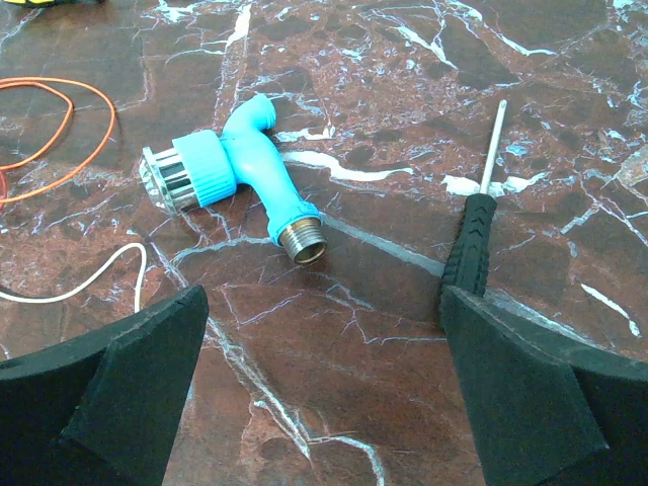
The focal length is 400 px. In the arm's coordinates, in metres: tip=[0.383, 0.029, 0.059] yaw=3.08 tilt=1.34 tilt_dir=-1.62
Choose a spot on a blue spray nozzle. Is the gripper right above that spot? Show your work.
Blue spray nozzle: pixel (200, 171)
Spot straight below the gripper: (322, 327)
Offset right in the picture ≈ -0.057 m
Offset up in the picture ≈ 0.071 m
Picture right, in the arm's axes = (cos(yaw), sin(yaw)) = (cos(3.08), sin(3.08)) = (-0.998, 0.062)
Picture up, in the arm's axes = (-sin(yaw), cos(yaw)) = (-0.062, -0.998)
Move = offset right · picture right + offset up · picture up = -0.057 · (-0.998, 0.062) + 0.071 · (-0.062, -0.998) = (0.052, -0.074) m
Goal = tip + move = (0.383, 0.029) + (0.052, -0.074) = (0.435, -0.045) m
Distance to move = √(0.052² + (-0.074)²) = 0.090 m
Lined up (within 0.02 m)? 0.090 ≥ 0.02, so no
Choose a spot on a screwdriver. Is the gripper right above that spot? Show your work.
Screwdriver: pixel (467, 265)
Spot straight below the gripper: (322, 327)
Offset right in the picture ≈ 0.070 m
Offset up in the picture ≈ 0.024 m
Picture right, in the arm's axes = (cos(yaw), sin(yaw)) = (cos(3.08), sin(3.08)) = (-0.998, 0.062)
Picture up, in the arm's axes = (-sin(yaw), cos(yaw)) = (-0.062, -0.998)
Move = offset right · picture right + offset up · picture up = 0.070 · (-0.998, 0.062) + 0.024 · (-0.062, -0.998) = (-0.071, -0.020) m
Goal = tip + move = (0.383, 0.029) + (-0.071, -0.020) = (0.312, 0.009) m
Distance to move = √((-0.071)² + (-0.020)²) = 0.074 m
Lined up (within 0.02 m)? 0.074 ≥ 0.02, so no
